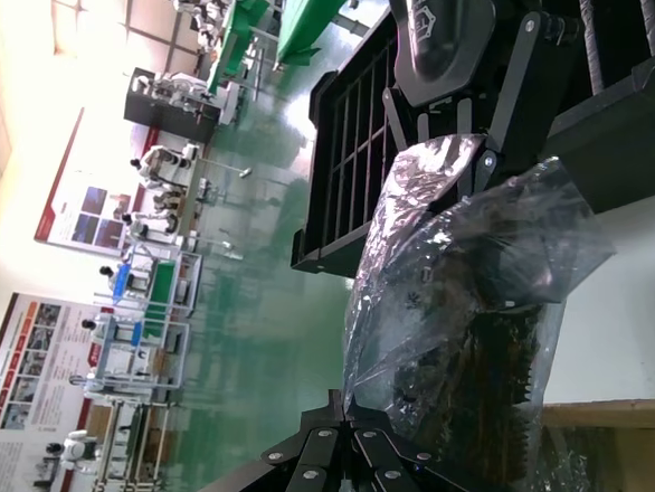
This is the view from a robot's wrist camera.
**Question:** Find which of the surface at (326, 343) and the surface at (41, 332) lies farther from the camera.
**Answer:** the surface at (41, 332)

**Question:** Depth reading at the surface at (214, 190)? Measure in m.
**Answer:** Depth: 7.26 meters.

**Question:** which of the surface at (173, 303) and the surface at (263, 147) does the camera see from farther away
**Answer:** The surface at (173, 303) is farther.

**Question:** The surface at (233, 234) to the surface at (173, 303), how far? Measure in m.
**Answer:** 1.77 meters or so.

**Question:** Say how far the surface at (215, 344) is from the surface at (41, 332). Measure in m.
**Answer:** ~3.49 meters

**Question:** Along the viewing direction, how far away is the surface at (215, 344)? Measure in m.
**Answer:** Roughly 5.05 meters.

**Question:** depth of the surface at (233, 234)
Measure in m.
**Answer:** Approximately 5.48 meters.

